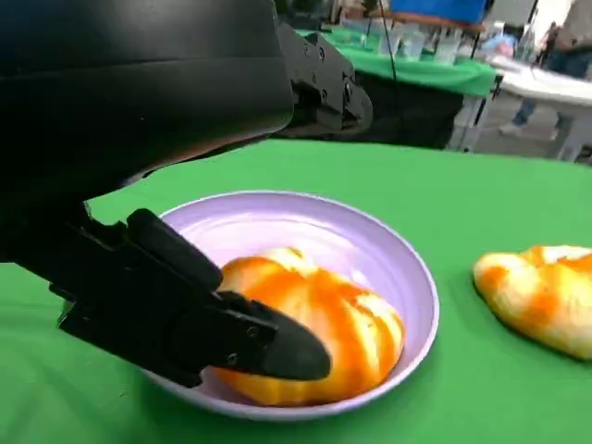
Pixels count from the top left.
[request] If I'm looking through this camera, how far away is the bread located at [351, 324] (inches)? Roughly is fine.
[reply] Approx. 7 inches
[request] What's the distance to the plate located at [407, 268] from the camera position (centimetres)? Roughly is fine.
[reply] Approx. 25 centimetres
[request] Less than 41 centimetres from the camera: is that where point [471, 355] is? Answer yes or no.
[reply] Yes
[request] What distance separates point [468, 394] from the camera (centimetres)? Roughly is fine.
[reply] Approx. 19 centimetres
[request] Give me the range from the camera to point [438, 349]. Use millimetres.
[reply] Approx. 217 millimetres
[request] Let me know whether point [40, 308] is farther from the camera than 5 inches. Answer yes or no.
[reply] Yes
